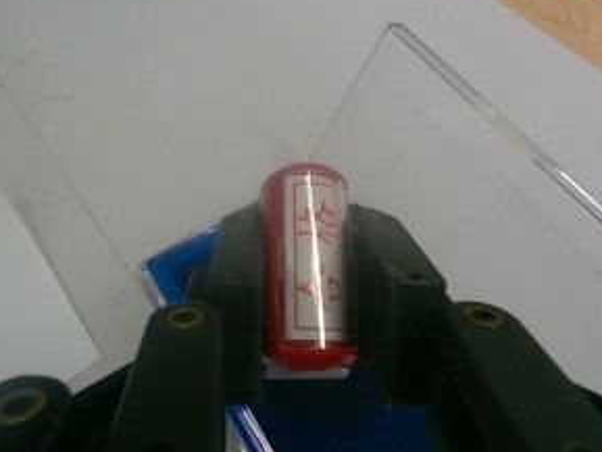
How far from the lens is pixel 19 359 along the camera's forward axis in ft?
0.601

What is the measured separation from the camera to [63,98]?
0.818 feet

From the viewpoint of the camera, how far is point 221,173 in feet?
0.772

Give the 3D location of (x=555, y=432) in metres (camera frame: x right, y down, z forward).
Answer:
(0.026, 0.021, 0.049)

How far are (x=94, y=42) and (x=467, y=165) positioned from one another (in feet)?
0.767

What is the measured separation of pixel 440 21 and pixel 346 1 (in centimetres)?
6.3

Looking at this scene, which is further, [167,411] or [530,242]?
[530,242]

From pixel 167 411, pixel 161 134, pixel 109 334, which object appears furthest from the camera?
pixel 161 134

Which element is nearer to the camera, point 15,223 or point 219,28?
point 15,223

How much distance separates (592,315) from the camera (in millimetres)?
217

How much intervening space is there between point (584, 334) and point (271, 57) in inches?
8.65

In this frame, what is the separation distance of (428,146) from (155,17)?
191 millimetres

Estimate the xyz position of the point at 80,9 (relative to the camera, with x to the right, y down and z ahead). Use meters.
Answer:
(-0.145, -0.142, 0.284)

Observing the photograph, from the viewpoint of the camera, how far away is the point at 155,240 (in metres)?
0.215

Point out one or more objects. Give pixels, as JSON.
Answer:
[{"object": "clear plastic lid", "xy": [500, 201]}, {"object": "white label bearing red characters", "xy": [309, 269]}]

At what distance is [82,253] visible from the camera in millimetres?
209

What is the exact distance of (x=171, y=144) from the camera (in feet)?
0.790

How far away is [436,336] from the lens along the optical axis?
0.071 m
